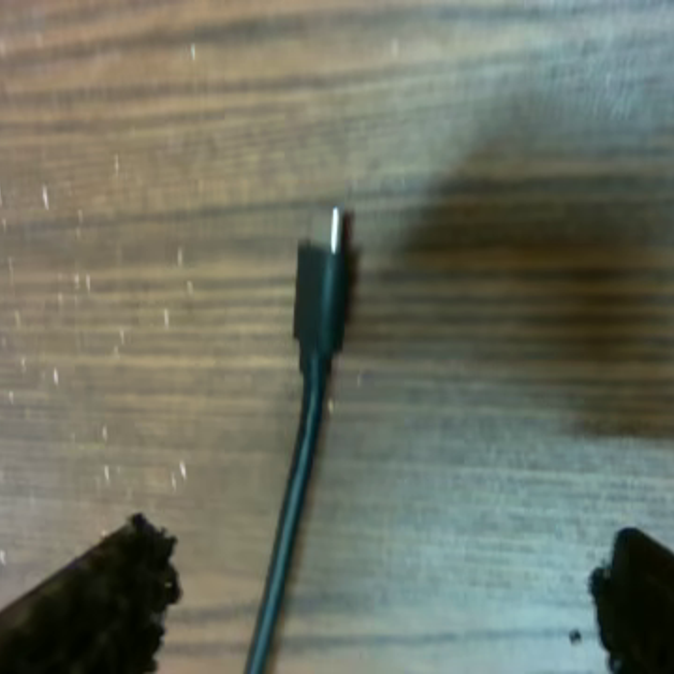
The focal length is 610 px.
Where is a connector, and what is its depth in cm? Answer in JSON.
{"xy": [322, 261], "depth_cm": 11.9}
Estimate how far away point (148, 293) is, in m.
0.135
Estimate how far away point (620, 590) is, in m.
0.090
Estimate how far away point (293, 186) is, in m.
0.122
